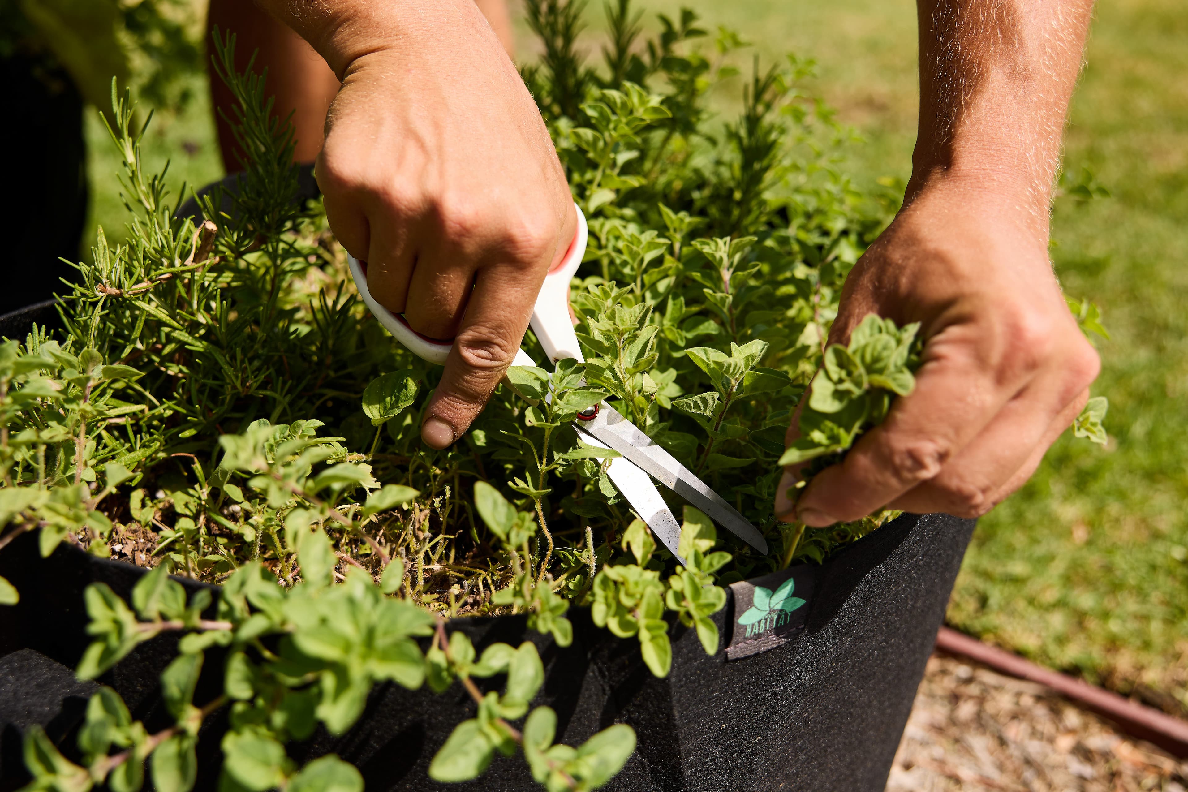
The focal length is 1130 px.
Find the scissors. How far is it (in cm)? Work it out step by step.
Position in the image: (593, 418)
Opposite edges: (347, 258), (764, 553)
Size in pixels = sqrt((764 - 347)**2 + (553 - 258)**2) = 511 px
Real size ~ 20.2 cm
Distance from the camera = focal length * real size / size in pixels = 1130 * 20.2 / 511 = 44.7 cm
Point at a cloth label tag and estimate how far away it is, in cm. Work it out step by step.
Position in the image: (770, 609)
Opposite edges: (726, 658), (811, 566)
Size in pixels = sqrt((811 - 726)**2 + (658 - 566)**2) = 125 px
Real size ~ 4.3 cm
Distance from the camera = focal length * real size / size in pixels = 1130 * 4.3 / 125 = 38.9 cm
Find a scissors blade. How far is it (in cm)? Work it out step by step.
Position in the image: (669, 473)
Opposite edges: (595, 416), (766, 546)
Size in pixels = sqrt((766 - 595)**2 + (546 - 416)**2) = 215 px
Real size ~ 8.5 cm
Distance from the camera = focal length * real size / size in pixels = 1130 * 8.5 / 215 = 44.7 cm
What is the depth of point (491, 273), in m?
0.407
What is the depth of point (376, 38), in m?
0.420
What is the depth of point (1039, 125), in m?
0.448
